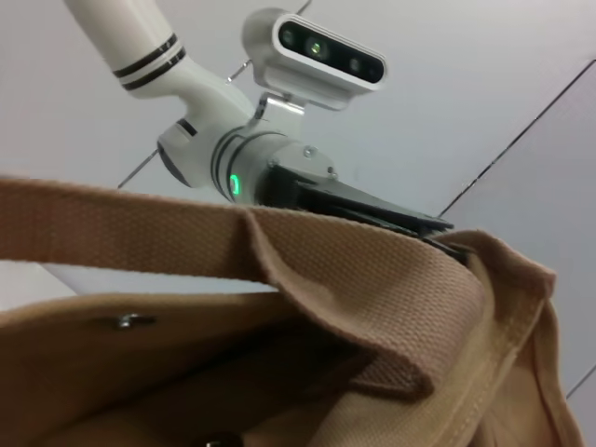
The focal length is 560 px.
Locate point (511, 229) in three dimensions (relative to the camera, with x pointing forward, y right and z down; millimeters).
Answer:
(828, 302, 7)

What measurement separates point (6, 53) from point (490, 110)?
706 mm

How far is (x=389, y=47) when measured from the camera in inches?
34.03

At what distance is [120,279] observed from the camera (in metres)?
0.838

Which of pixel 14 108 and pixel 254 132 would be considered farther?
pixel 14 108

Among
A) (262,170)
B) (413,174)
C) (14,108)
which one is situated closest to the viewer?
(262,170)

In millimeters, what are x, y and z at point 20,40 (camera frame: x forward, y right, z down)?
(719, -358, -233)

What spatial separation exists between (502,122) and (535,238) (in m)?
0.235

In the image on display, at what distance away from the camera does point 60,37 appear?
73.7 centimetres

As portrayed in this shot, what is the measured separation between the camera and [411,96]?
0.892 m

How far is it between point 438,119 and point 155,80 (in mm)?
585

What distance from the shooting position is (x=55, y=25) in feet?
2.399

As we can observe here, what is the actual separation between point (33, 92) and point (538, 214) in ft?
2.310

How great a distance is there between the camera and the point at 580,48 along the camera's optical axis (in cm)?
91.7

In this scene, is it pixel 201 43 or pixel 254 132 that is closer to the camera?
pixel 254 132

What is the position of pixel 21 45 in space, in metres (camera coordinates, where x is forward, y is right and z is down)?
(0.721, -0.358, -0.228)

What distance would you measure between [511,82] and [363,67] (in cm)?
66.6

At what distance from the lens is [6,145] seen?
74.7 centimetres

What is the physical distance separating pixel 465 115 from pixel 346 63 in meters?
0.641

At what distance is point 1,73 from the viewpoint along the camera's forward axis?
72.2 centimetres

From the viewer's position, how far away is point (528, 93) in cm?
92.0

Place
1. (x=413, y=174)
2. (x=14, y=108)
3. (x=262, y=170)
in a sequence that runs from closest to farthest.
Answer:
(x=262, y=170) → (x=14, y=108) → (x=413, y=174)
